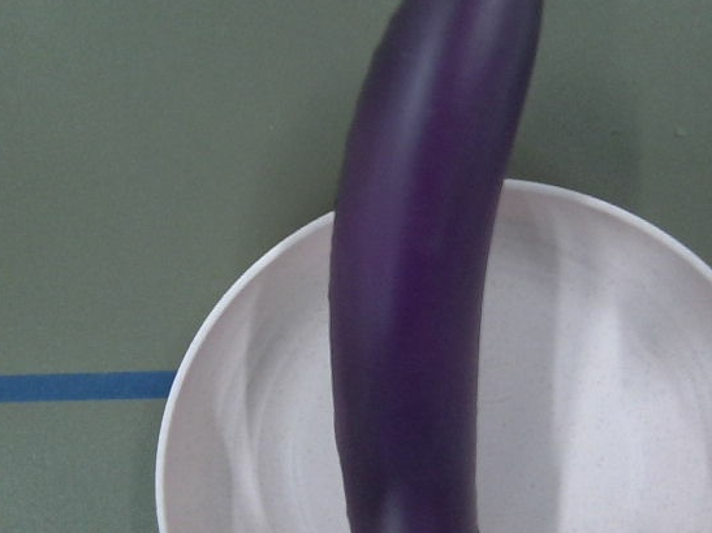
1. How far off is the surface at x=99, y=35 from whoever took this picture? In centimeters, please. A rough figure will do. Return JSON.
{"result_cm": 20}
2. How far off is the surface at x=704, y=3 from whoever took this picture? In centimeters, please. A rough figure will do. Return JSON.
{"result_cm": 19}
3. How far off is the surface at x=195, y=287 from whoever took this picture? In centimeters, please. A rough figure will do. Return JSON.
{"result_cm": 21}
4. How far off is the surface at x=342, y=69 from whoever took this picture? In centimeters, please. A rough figure will do. Return JSON.
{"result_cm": 20}
5. How far off is the surface at x=316, y=528 from whoever took this picture? In centimeters, please. A rough figure will do. Return JSON.
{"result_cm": 22}
6. How far off is the surface at x=378, y=401 from whoever took this picture? In centimeters, please. A rough figure will do. Return JSON.
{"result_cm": 15}
7. Say the depth of the surface at x=7, y=44. In centimeters, please. A rough figure will do. Return JSON.
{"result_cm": 21}
